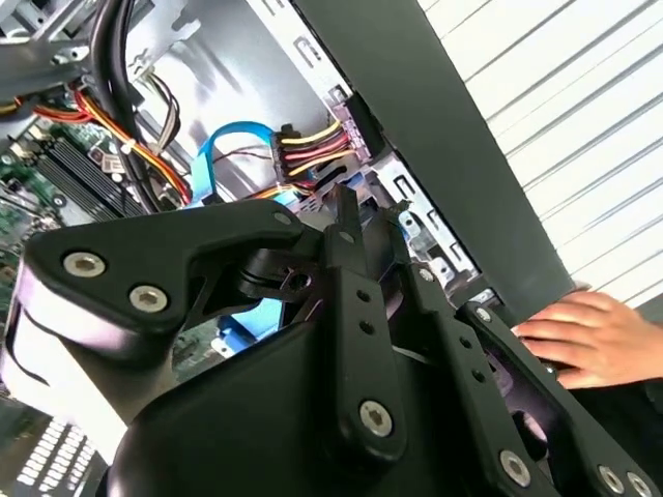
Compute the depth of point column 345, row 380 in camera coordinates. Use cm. 6.7 cm
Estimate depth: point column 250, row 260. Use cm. 10.4 cm
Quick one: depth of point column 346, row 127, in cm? 15.5 cm
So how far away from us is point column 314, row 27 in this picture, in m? 0.145 m
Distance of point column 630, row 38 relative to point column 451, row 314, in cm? 34.3 cm
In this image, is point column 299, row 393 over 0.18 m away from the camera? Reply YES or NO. NO
